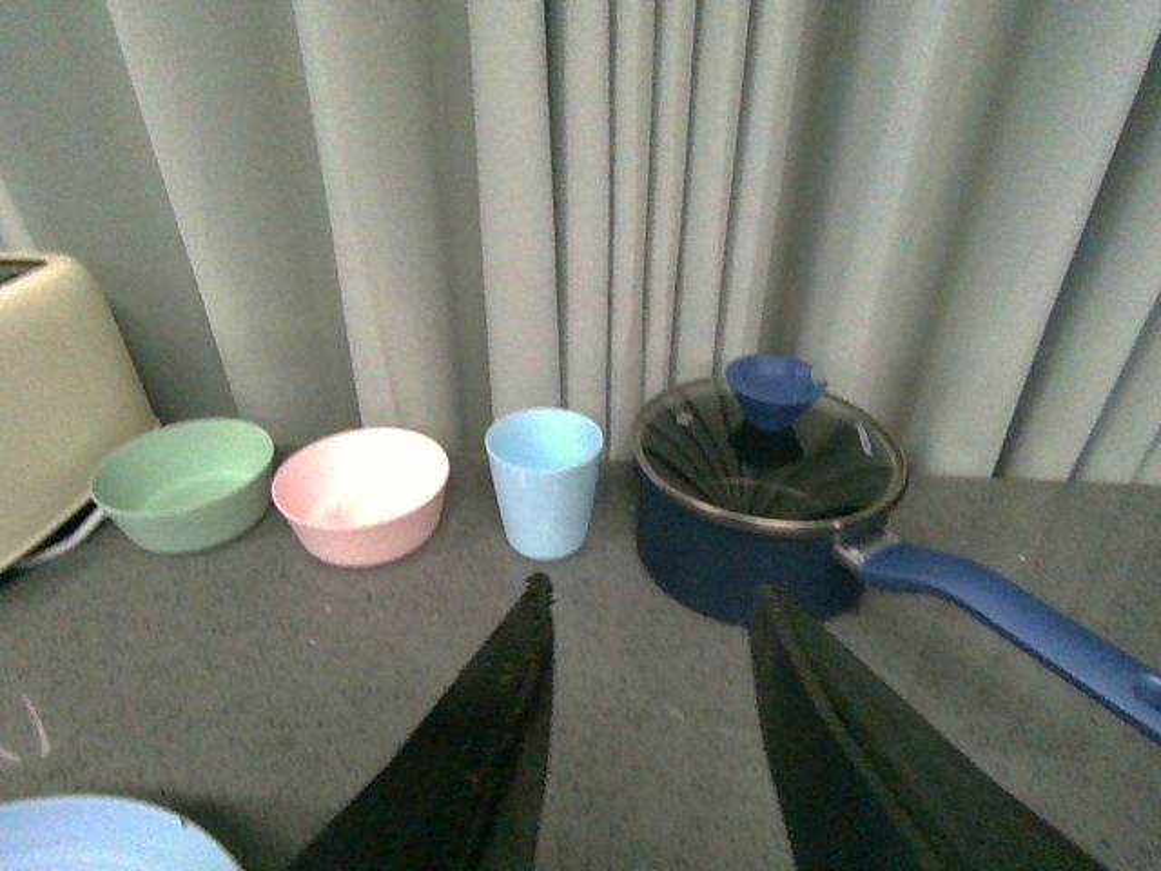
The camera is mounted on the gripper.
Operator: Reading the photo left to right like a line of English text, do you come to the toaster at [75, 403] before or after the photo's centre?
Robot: Before
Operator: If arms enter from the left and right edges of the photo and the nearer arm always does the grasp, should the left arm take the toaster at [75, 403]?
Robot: Yes
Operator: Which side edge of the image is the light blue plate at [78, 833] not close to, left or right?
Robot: Right
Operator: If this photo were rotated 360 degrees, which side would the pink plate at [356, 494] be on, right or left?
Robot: Left
